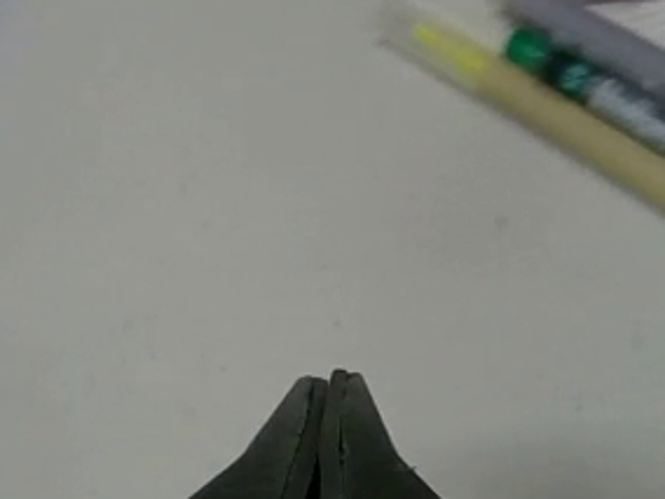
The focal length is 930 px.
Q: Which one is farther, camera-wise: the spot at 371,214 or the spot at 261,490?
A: the spot at 371,214
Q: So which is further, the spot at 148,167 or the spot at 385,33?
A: the spot at 148,167
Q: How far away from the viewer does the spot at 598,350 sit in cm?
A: 24.3 cm
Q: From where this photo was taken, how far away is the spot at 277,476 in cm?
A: 9.9 cm
